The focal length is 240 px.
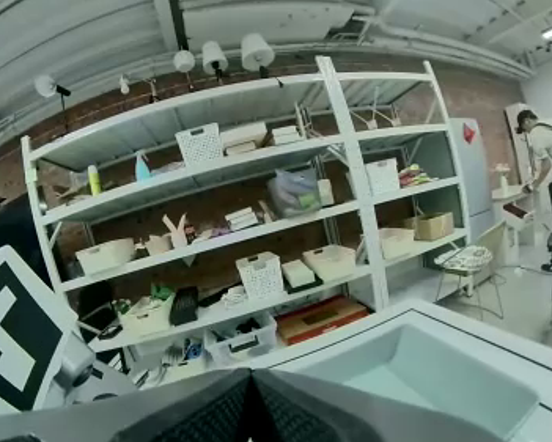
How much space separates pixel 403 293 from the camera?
193.8 centimetres

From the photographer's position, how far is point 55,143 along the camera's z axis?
1098 millimetres

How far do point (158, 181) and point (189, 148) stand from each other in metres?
0.27

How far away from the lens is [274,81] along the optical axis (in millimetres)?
1396

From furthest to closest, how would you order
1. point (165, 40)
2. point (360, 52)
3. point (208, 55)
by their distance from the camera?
1. point (360, 52)
2. point (165, 40)
3. point (208, 55)

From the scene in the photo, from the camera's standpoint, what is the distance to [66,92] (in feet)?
4.15

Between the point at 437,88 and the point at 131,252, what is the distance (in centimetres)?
266.6

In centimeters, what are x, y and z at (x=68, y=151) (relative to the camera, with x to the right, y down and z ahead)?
(-134.7, -51.1, 123.2)

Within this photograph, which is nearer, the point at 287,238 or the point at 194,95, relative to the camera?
the point at 194,95

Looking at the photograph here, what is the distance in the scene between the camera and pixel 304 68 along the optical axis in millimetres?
2202

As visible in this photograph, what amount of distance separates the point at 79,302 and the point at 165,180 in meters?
1.05

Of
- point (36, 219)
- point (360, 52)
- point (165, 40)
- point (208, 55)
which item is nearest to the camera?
point (36, 219)

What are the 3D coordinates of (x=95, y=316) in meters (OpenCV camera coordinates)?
(-1.330, 0.679, 1.361)

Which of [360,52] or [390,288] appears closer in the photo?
[390,288]

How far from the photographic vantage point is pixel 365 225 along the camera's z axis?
4.983 feet

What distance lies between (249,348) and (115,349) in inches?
52.67

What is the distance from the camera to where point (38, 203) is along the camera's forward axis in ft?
3.53

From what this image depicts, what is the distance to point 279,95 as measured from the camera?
159.0cm

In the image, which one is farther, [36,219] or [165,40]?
[165,40]

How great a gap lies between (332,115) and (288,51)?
724 mm

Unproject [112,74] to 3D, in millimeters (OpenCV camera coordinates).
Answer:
(-1348, -1314, 1642)

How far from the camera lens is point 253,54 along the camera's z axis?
142.1 centimetres

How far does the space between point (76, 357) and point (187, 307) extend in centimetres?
128.1
